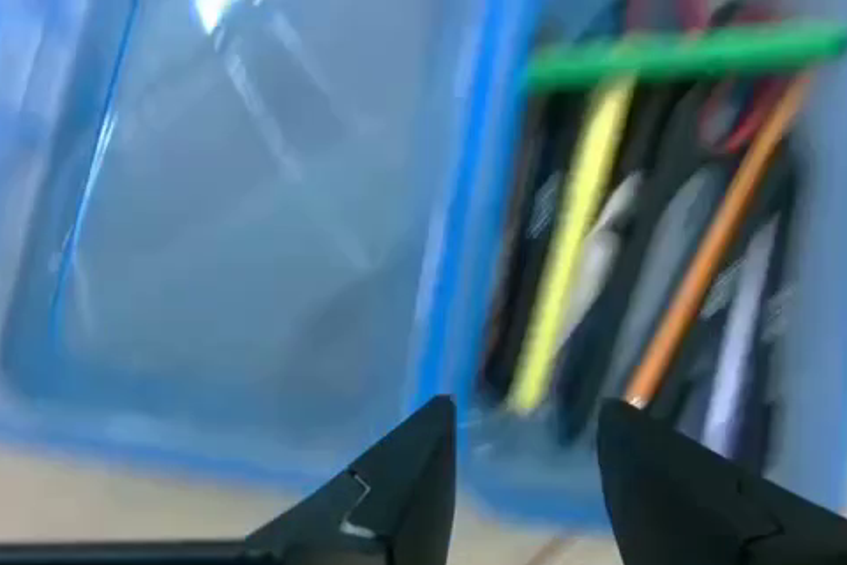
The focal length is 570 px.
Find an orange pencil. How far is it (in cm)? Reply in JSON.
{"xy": [710, 255], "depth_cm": 23.3}
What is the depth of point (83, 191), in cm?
19.0
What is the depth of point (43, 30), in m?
0.194
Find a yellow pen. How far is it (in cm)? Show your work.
Location: (569, 228)
Edges: (519, 412), (616, 80)
Size in pixels = sqrt((616 - 519)**2 + (412 - 80)**2) = 346 px
True size ~ 13.7 cm
Depth = focal length * true size / size in pixels = 570 * 13.7 / 346 = 22.6 cm
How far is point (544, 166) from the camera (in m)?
0.221
